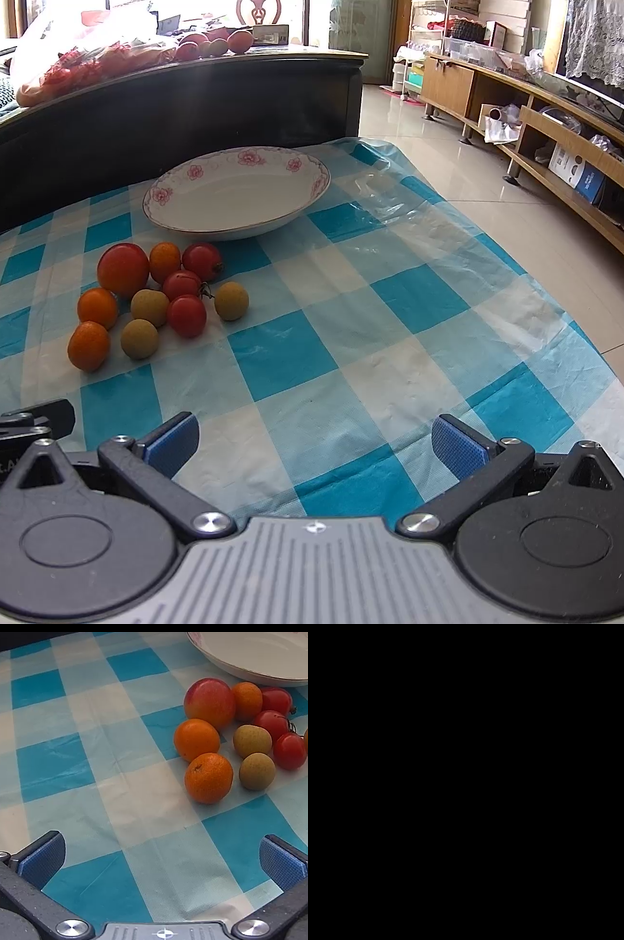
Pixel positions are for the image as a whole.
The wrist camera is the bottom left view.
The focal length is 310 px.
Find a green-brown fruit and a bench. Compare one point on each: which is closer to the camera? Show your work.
Green-brown fruit: at (257, 771), depth ~ 21.3 cm
Bench: at (1, 743), depth ~ 24.1 cm
Depths: 21.3 < 24.1
Closer: green-brown fruit
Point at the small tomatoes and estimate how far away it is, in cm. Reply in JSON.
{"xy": [289, 750], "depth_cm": 22.5}
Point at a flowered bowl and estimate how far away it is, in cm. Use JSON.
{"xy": [264, 649], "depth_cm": 34.4}
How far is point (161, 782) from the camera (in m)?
0.225
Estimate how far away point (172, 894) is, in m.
0.172
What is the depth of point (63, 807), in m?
0.207
